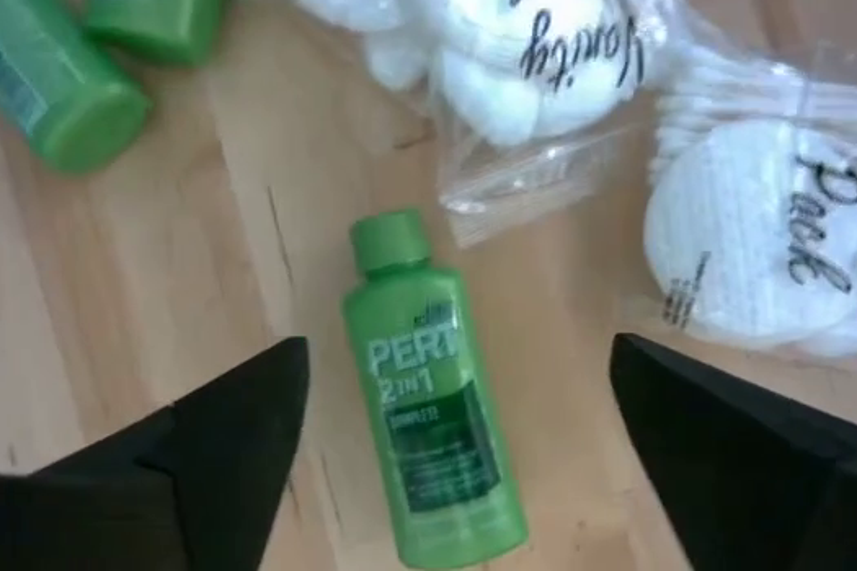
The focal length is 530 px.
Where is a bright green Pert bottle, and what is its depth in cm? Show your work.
Location: (157, 18)
Endpoints: (84, 24), (219, 24)
Size in pixels = 219 − 84 = 135 px
Physical size ≈ 3.9 cm
Depth = focal length × physical size ÷ size in pixels = 530 × 3.9 ÷ 135 = 15.3 cm
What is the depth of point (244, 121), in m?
0.177
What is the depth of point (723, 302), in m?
0.141
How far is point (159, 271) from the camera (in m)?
0.177
